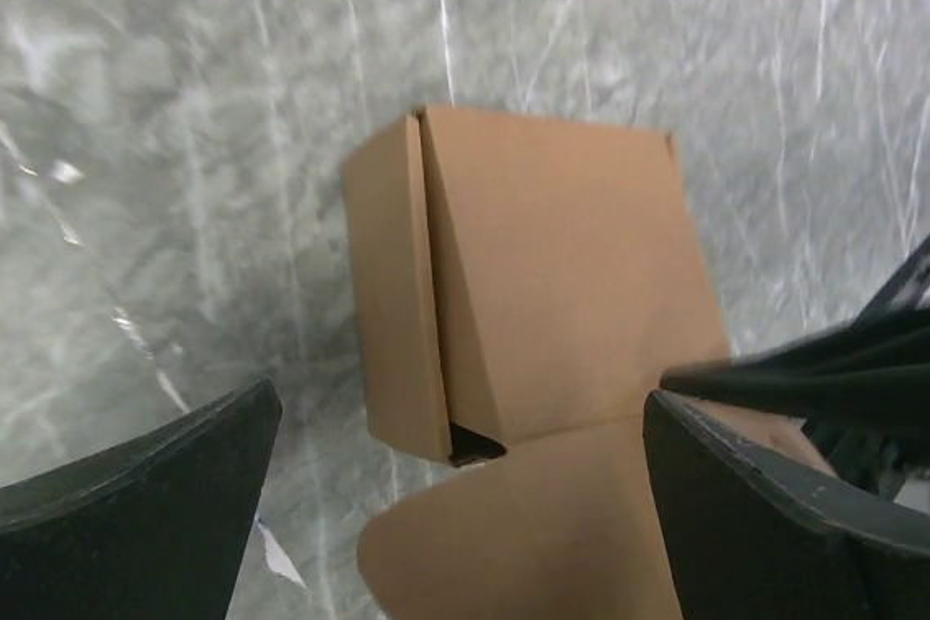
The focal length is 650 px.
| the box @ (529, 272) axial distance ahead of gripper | 5.0 cm |
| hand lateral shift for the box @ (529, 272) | right 1.9 cm |
